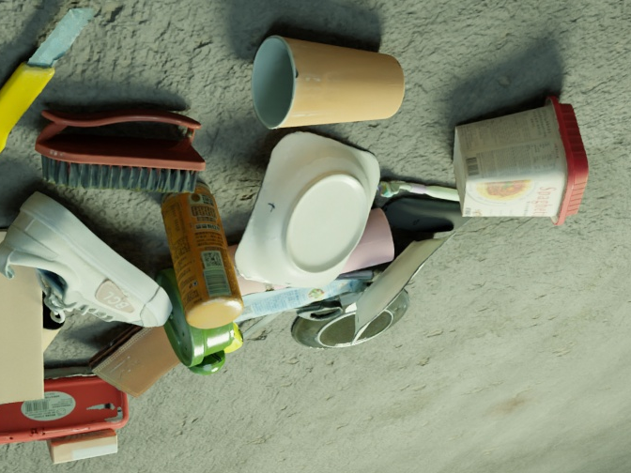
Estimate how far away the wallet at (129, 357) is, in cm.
110.9
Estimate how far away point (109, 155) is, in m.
0.738
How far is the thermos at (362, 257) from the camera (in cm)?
98.9
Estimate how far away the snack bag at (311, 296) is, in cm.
105.9
